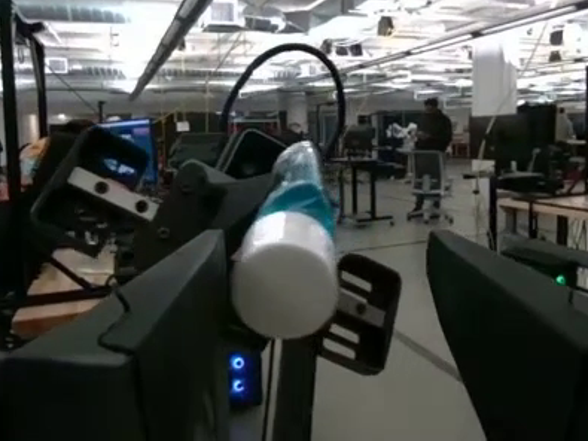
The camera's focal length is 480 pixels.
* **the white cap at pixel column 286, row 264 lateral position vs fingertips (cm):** left 1
